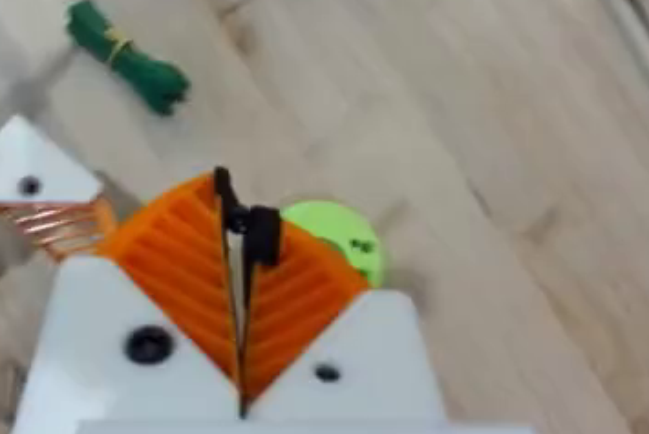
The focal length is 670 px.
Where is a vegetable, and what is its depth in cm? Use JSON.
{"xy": [125, 54], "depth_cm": 46.4}
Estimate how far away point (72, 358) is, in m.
0.13
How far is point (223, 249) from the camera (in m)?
0.17
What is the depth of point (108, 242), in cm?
16.9
